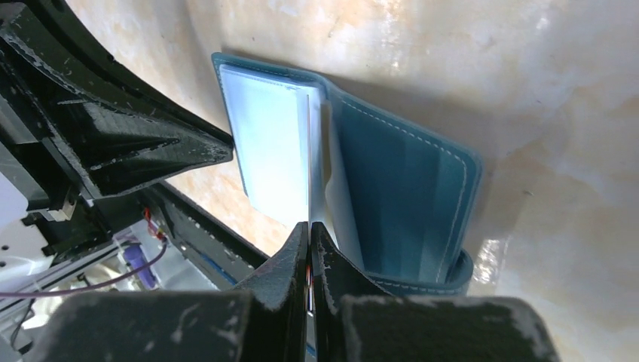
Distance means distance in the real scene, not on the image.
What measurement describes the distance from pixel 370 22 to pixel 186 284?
68.7 cm

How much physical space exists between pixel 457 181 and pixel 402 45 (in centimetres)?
5.1

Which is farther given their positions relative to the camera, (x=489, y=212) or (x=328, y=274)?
(x=489, y=212)

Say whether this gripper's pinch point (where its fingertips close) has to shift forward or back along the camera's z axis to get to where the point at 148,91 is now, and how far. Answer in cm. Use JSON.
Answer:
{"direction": "forward", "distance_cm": 3.2}

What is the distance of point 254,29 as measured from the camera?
0.526ft

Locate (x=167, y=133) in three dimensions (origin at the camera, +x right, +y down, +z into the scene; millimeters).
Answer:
(-87, -29, 186)

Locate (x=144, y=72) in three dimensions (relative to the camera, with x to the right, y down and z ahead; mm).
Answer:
(-156, -99, 287)

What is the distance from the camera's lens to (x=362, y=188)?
5.86 inches

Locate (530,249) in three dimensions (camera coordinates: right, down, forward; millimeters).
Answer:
(74, 23, 114)

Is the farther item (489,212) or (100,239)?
(100,239)

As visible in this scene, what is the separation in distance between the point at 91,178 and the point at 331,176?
0.444ft

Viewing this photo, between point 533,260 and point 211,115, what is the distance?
21.2cm

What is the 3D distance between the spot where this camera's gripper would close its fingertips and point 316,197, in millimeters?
14

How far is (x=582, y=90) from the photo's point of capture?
84 mm

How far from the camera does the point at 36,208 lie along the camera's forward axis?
16.6 cm

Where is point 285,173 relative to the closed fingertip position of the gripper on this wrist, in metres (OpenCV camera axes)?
(-0.015, -0.026, 0.030)

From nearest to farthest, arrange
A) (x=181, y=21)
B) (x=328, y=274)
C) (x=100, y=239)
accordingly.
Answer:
1. (x=328, y=274)
2. (x=181, y=21)
3. (x=100, y=239)

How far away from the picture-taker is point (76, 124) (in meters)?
0.166

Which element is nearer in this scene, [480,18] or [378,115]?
[480,18]

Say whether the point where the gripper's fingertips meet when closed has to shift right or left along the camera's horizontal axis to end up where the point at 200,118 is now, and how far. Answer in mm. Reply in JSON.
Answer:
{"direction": "left", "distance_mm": 69}

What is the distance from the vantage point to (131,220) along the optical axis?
0.512 meters

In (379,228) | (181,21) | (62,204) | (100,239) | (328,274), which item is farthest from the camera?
(100,239)

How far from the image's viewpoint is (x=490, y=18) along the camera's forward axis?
9.0 centimetres

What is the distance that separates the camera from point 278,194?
0.194 metres

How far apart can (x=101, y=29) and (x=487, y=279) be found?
0.382 metres

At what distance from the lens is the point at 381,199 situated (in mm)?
143

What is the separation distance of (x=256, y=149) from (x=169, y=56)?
11.9 centimetres
